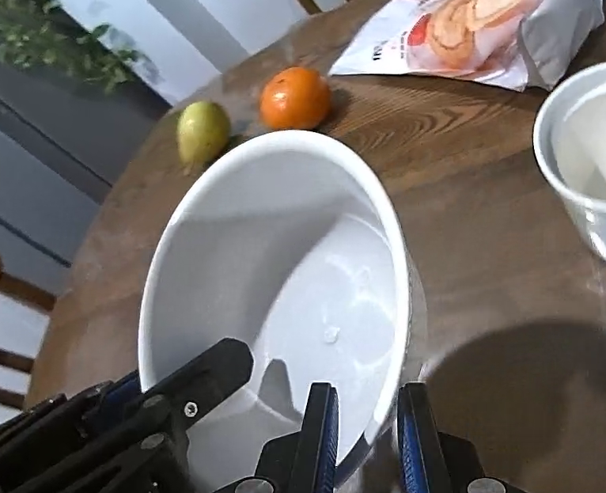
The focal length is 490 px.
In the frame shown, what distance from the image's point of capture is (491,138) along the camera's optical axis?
0.939 feet

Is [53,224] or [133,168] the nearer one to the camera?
[133,168]

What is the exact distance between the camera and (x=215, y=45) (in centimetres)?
141.4

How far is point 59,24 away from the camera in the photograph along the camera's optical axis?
3.940 feet

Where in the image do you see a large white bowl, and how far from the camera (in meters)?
(283,238), 0.182 meters

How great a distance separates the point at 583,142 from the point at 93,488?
23.3 cm

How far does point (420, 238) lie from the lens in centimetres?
28.1

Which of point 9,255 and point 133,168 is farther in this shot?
point 9,255

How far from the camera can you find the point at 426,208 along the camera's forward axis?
290 millimetres

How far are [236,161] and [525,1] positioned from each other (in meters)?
0.21

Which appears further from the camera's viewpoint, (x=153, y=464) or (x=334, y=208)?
(x=334, y=208)

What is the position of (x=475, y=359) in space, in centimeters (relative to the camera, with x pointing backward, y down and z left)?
(-22.0, 5.5, -8.2)

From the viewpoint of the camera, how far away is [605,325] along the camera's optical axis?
18.6 cm

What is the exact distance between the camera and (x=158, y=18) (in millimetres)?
1259

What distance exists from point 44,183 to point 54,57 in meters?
0.35

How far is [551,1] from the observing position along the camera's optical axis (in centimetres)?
23.4

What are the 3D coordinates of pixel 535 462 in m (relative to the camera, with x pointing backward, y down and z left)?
(-0.176, 0.092, -0.097)

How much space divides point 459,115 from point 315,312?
0.21 metres
